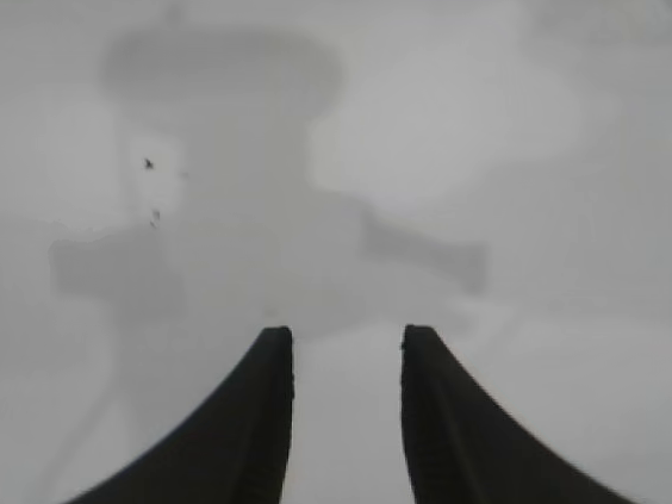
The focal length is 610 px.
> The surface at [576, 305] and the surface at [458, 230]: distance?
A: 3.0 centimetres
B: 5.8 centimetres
B
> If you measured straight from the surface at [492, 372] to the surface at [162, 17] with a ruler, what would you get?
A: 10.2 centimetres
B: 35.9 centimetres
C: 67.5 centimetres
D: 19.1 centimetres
D
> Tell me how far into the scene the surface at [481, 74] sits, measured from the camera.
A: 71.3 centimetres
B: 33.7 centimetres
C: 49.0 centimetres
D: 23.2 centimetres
D
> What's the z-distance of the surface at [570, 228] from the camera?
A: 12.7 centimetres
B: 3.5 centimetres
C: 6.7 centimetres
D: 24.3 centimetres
D
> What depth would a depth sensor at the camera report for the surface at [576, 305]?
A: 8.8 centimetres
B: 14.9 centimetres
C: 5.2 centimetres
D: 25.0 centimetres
D
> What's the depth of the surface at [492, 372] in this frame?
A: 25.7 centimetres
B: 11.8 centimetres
A
